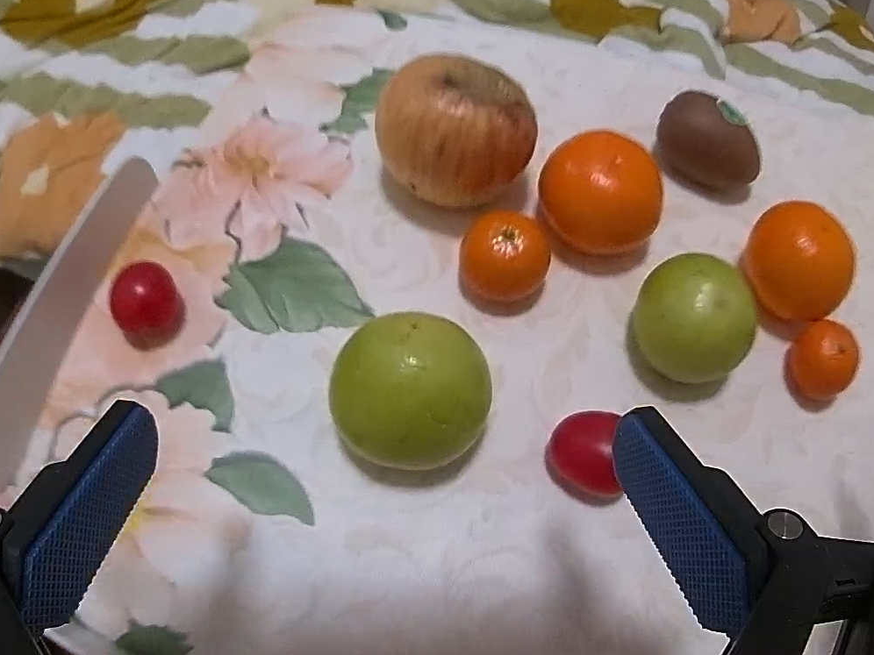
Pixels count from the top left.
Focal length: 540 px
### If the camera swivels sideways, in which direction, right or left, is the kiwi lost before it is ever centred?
left

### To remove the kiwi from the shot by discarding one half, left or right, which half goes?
right

